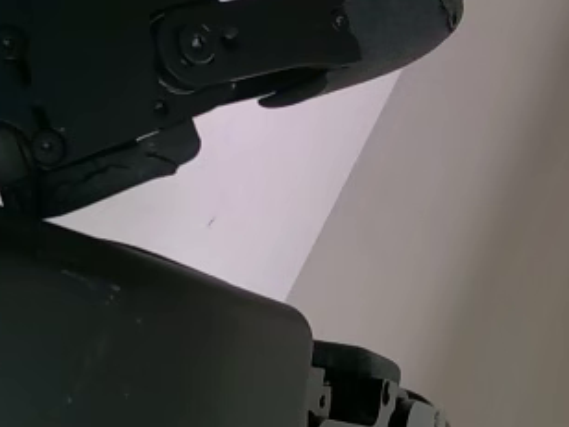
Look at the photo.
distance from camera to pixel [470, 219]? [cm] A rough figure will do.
73 centimeters
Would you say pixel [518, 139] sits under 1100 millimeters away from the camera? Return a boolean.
true
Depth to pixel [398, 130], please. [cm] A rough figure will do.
76 centimeters
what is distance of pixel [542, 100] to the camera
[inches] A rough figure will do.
30 inches
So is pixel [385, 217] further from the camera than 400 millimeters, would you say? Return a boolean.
true
